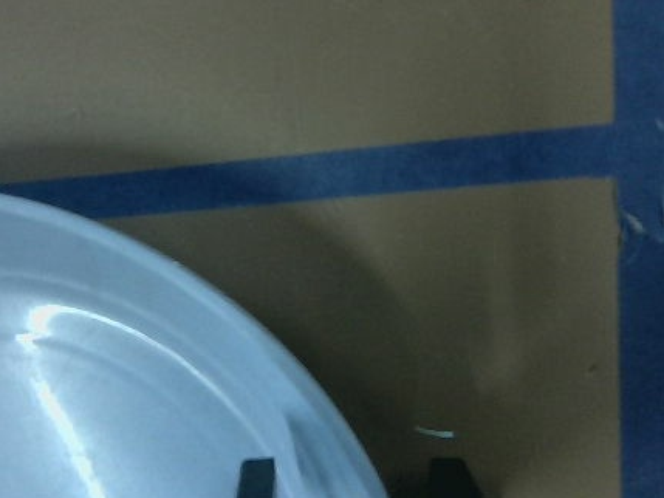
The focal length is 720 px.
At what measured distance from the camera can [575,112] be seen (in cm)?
14.0

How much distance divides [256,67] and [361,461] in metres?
0.084

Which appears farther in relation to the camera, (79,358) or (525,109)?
(79,358)

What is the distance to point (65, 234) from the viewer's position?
0.150m

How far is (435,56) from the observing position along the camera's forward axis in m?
0.141

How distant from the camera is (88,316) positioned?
15.9cm

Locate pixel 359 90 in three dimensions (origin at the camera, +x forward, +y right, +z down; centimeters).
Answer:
(14.4, 0.6, -3.2)

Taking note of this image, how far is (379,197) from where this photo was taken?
0.489 feet

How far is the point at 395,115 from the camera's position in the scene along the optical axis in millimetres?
145

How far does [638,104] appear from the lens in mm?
138

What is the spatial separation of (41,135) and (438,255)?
0.299 feet

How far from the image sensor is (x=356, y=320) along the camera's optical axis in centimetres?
15.6

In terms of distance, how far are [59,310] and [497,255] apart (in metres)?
0.097

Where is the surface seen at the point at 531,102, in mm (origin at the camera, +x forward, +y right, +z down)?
(141, 39, -29)

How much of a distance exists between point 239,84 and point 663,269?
0.306ft

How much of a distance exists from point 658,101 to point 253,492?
0.348ft

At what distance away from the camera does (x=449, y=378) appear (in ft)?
0.513

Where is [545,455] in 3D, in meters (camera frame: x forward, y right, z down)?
(0.158, 0.046, 0.045)

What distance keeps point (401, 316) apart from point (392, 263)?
0.039ft
